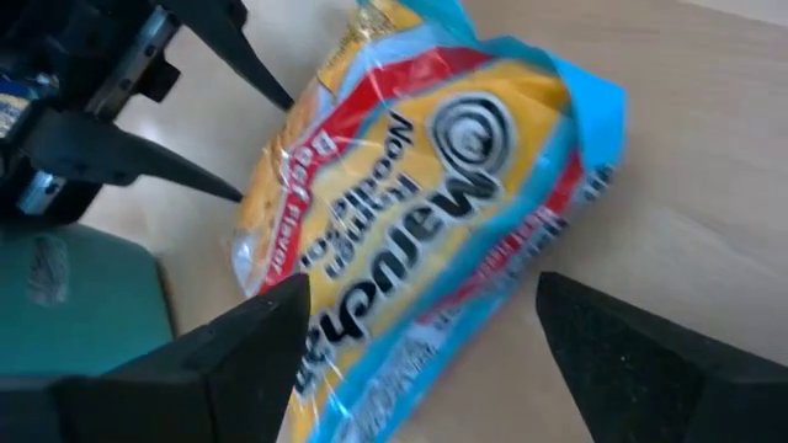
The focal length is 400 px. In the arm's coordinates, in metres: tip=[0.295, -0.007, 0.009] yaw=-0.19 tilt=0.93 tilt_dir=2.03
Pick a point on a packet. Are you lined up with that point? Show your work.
Packet: pixel (419, 209)
Spot straight below the gripper: (430, 289)
Gap right in the image ≈ 0.002 m
Gap up in the image ≈ 0.020 m
Image right, in the arm's axes = (cos(yaw), sin(yaw)) = (cos(-0.19), sin(-0.19)) = (0.982, -0.189)
Image up, in the arm's axes = (-sin(yaw), cos(yaw)) = (0.189, 0.982)
Move = gap right × image right + gap up × image up = 0.002 × (0.982, -0.189) + 0.020 × (0.189, 0.982) = (0.006, 0.019) m
Target = tip + move = (0.295, -0.007) + (0.006, 0.019) = (0.301, 0.012) m
Length of the move = √(0.006² + 0.019²) = 0.01992 m
Lined up (within 0.02 m)? 0.01992 < 0.02, so yes
